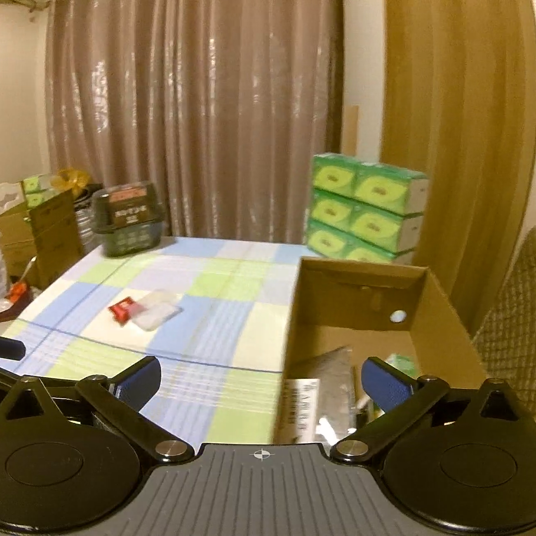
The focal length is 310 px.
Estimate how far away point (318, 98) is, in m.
1.24
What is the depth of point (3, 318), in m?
0.80
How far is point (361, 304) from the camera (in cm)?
47.4
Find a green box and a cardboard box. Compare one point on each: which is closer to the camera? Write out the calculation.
Green box: pixel (332, 209), depth: about 66.8 cm
Cardboard box: pixel (343, 304), depth: about 48.0 cm
Compare the depths: 48.0 < 66.8
Closer to the camera: cardboard box
